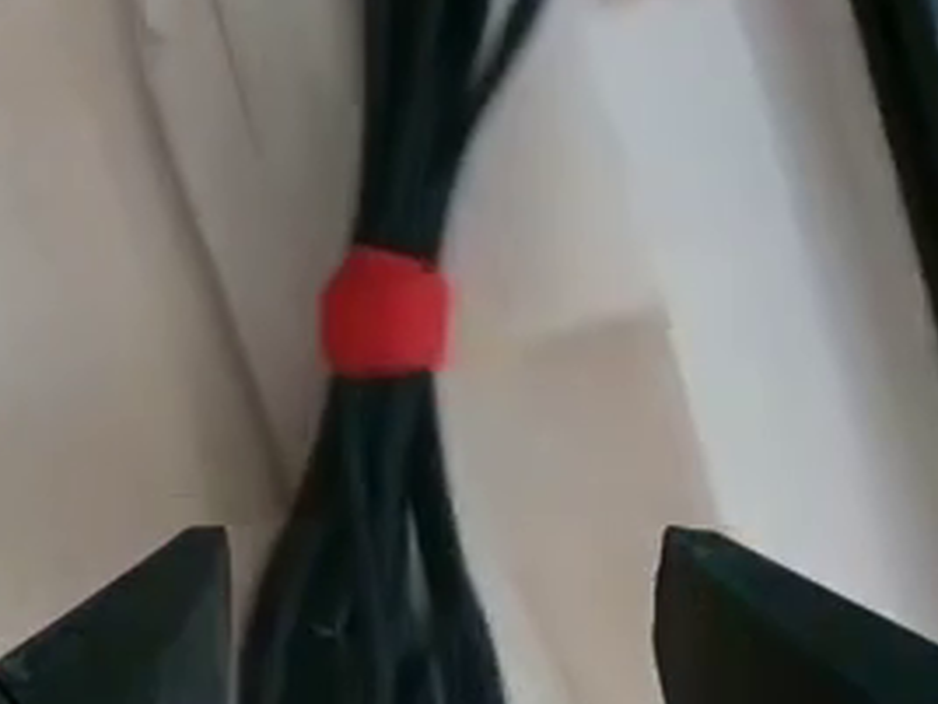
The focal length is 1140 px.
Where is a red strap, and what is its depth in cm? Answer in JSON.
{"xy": [383, 309], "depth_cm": 17.8}
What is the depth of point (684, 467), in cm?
21.3
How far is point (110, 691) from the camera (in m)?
0.072
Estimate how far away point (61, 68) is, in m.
0.189
